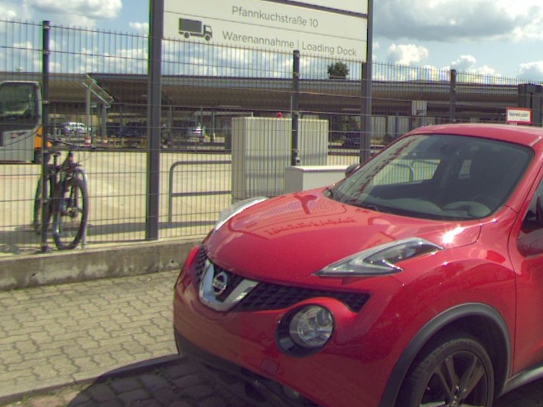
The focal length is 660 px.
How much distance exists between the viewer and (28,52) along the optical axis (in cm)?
560

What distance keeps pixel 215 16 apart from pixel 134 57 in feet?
6.54

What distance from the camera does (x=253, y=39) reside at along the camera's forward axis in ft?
26.5

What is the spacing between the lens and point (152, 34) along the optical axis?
20.0 ft

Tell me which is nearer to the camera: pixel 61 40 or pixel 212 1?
pixel 61 40

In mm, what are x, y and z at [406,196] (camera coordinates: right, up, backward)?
(784, 37, -3750)

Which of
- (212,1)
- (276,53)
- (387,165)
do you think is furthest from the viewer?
(212,1)

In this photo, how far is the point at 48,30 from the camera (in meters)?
5.66

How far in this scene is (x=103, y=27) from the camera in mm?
5836

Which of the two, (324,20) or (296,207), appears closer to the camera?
(296,207)

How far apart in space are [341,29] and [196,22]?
2.14 meters

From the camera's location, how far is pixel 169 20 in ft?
24.7

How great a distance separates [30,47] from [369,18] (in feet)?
16.3

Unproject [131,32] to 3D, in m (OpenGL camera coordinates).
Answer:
(-1.24, 1.48, -6.04)

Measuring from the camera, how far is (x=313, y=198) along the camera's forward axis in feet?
12.8

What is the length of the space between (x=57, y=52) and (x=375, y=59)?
351 cm

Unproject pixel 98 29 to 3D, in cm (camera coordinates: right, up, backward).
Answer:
(-147, 145, -583)

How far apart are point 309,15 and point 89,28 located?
3.50 metres

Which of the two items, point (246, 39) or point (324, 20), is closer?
point (246, 39)

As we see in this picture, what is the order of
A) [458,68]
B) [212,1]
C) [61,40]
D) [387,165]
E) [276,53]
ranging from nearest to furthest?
[387,165] < [61,40] < [276,53] < [212,1] < [458,68]

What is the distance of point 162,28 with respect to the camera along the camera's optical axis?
742cm

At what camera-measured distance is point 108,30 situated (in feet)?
19.2

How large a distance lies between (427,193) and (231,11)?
16.1 ft
